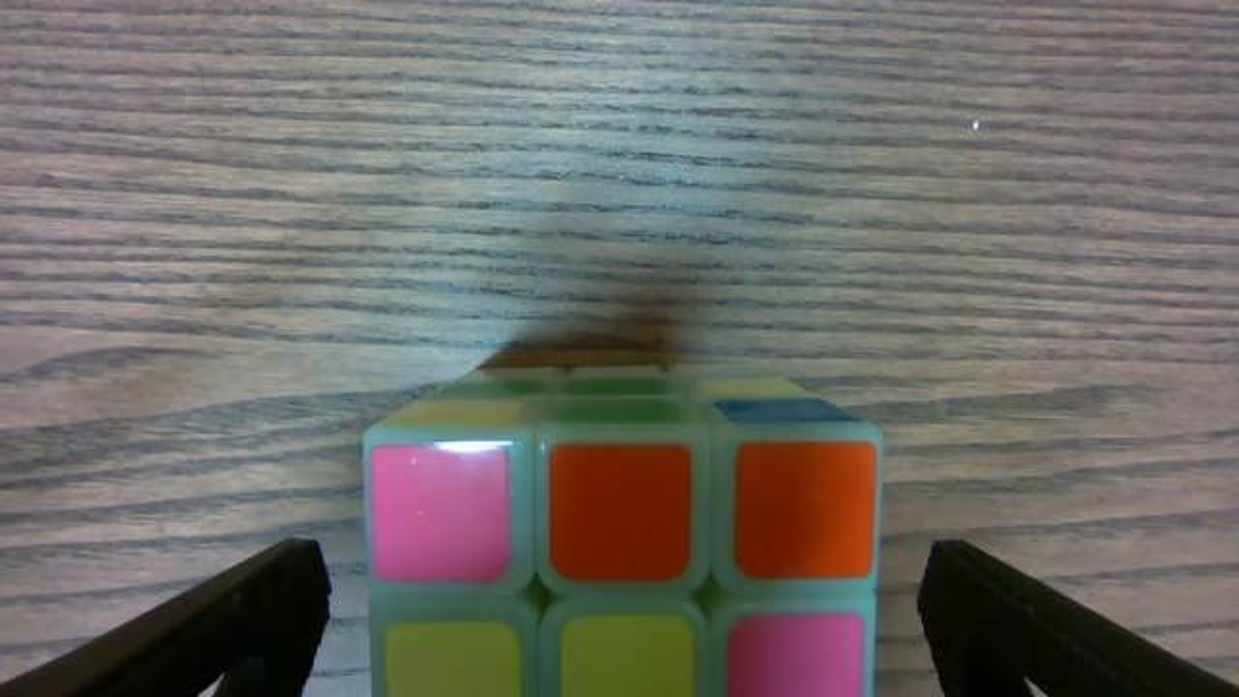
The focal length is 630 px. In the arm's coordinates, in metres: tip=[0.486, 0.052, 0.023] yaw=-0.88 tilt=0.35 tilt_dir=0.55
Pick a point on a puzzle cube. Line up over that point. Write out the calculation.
Puzzle cube: pixel (624, 508)
Spot straight below the gripper: (612, 576)
Error right in the picture: about 0.000 m
Error up in the picture: about 0.021 m
Picture right, in the arm's axes = (cos(yaw), sin(yaw)) = (cos(-0.88), sin(-0.88)) = (0.637, -0.771)
Picture up, in the arm's axes = (-sin(yaw), cos(yaw)) = (0.771, 0.637)
Move = error right * picture right + error up * picture up = 0.000 * (0.637, -0.771) + 0.021 * (0.771, 0.637) = (0.016, 0.013) m
New position = tip + move = (0.486, 0.052) + (0.016, 0.013) = (0.502, 0.065) m
Distance to move = sqrt(0.016^2 + 0.013^2) = 0.021 m
Lined up to begin with (within 0.02 m)? 0.021 >= 0.02, so no
